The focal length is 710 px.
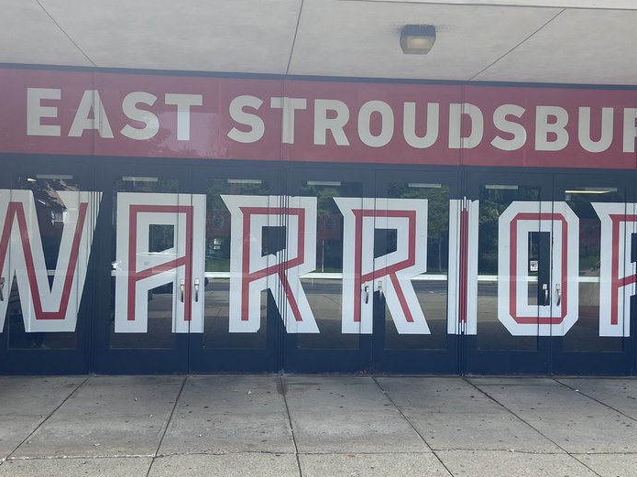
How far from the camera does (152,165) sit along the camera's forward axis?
836 cm

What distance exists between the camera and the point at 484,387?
802 cm

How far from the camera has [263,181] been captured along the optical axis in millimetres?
8468

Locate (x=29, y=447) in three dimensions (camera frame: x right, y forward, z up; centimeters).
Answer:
(-231, 566, -167)

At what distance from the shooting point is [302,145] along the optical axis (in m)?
8.49

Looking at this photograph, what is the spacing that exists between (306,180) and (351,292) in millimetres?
1451

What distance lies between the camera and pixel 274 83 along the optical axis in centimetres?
850

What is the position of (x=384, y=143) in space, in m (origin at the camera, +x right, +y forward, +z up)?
(0.79, 8.53, 1.15)

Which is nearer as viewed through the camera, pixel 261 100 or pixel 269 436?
pixel 269 436

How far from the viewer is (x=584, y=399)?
24.7 ft

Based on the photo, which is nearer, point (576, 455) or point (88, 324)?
point (576, 455)

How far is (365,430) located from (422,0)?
367 cm

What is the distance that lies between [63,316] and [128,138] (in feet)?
7.25

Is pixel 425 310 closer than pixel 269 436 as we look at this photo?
No

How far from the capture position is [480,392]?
779cm

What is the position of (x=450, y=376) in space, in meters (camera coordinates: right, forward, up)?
(1.61, 8.59, -1.68)

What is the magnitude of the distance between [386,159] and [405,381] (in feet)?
8.68

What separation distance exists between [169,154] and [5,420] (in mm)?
3447

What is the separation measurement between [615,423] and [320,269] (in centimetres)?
363

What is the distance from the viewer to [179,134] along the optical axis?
8.38 m

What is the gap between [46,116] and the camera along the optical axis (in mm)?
8280
